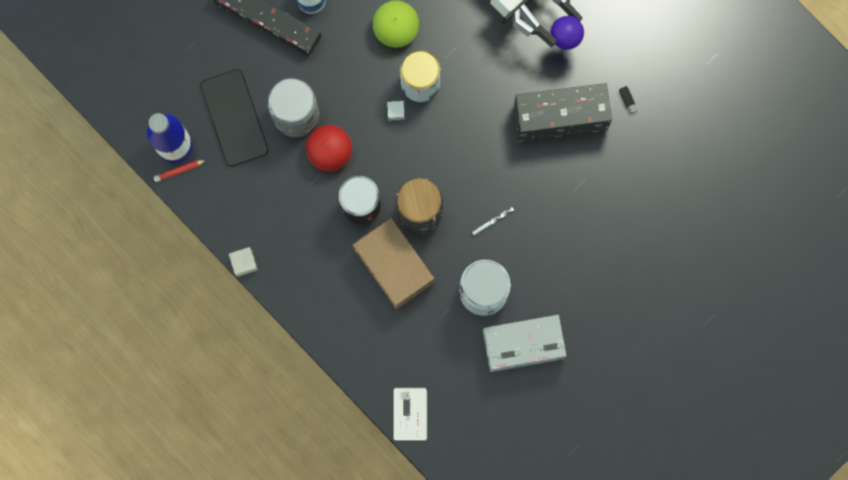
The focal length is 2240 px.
<question>Tell me how long the box near (393, 263) is, end to end.
[A] 1.2 ft [B] 0.8 ft [C] 0.6 ft [D] 0.4 ft</question>
<answer>D</answer>
<question>Check whether the width of the box near (393, 263) is under 0.5 ft.
[A] No [B] Yes</question>
<answer>B</answer>
<question>I want to know how far the box near (393, 263) is from the card near (410, 414).
[A] 0.4 ft [B] 0.1 ft [C] 0.8 ft [D] 0.2 ft</question>
<answer>C</answer>
